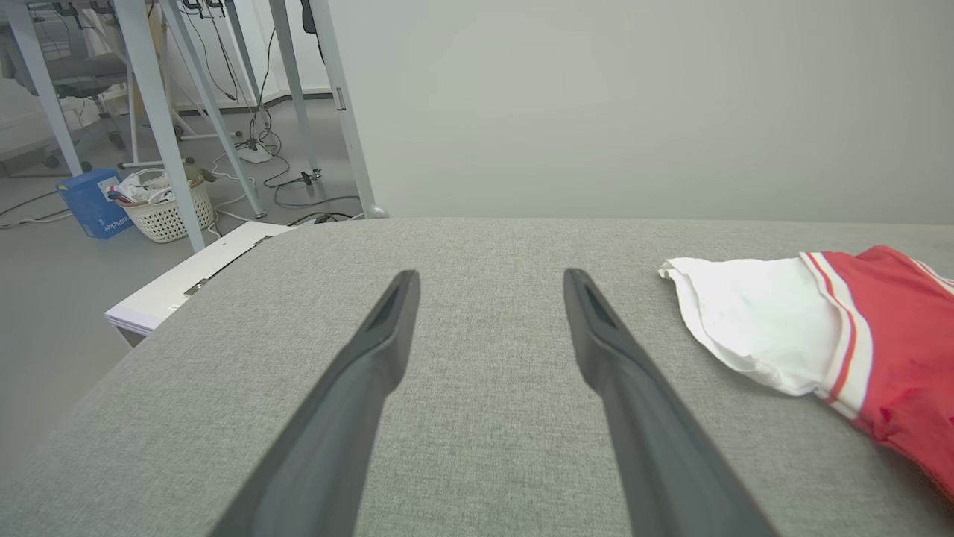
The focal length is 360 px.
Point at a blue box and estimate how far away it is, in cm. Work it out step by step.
Position in the image: (92, 202)
Endpoints: (84, 172), (110, 237)
Apparent size = √((110 - 84)² + (237 - 172)²) = 70 px
Actual size ≈ 22.3 cm
Depth = focal length × actual size / apparent size = 360 × 22.3 / 70 = 114.7 cm
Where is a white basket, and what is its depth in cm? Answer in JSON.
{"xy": [168, 212], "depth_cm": 108.8}
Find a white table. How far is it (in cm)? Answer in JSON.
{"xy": [179, 286], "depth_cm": 64.0}
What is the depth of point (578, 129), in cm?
54.3
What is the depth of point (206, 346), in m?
0.26
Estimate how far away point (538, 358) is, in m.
0.22
